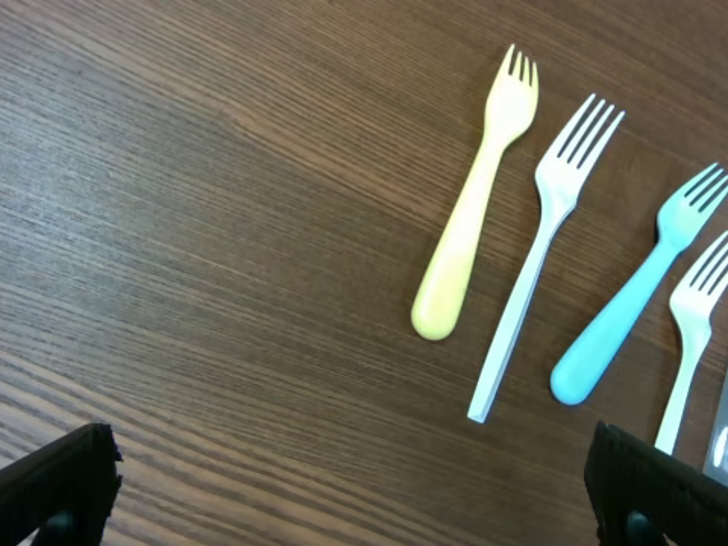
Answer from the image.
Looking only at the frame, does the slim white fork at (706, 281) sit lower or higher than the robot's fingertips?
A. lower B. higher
B
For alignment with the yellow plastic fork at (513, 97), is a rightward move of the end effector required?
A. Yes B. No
A
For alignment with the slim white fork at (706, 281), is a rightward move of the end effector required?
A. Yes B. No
A
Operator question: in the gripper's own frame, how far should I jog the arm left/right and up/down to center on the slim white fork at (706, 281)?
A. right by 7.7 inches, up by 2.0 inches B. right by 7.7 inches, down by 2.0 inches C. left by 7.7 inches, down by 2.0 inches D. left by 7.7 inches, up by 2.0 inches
B
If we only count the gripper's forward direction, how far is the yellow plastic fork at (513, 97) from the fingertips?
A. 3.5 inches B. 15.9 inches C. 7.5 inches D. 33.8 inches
C
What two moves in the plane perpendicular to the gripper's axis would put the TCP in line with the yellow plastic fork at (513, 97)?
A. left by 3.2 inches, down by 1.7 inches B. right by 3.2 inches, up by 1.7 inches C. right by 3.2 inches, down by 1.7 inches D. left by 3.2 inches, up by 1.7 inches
B
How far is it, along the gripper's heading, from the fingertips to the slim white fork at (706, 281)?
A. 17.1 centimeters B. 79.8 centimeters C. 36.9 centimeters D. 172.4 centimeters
A
